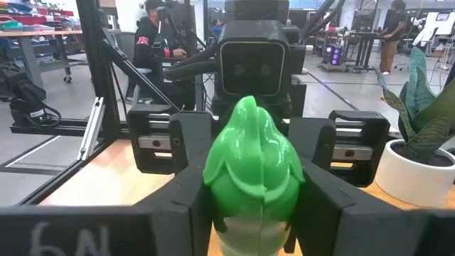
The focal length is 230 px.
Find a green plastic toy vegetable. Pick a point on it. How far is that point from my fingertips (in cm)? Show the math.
Where the fingertips would meet: pixel (248, 166), depth ≈ 10.9 cm
Green plastic toy vegetable: pixel (253, 174), depth ≈ 7.0 cm
Forward = object depth - fingertip depth = 7.0 - 10.9 = -3.9 cm
Right of the fingertips ≈ -0.2 cm
Down from the fingertips ≈ -0.4 cm
Distance = √(forward² + right² + down²) = √((-3.9)² + (-0.2)² + (-0.4)²) = 3.9 cm
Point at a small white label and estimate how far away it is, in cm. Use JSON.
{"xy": [38, 113], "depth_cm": 61.9}
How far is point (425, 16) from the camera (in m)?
3.823
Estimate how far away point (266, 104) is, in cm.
17.6
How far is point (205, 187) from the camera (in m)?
0.080
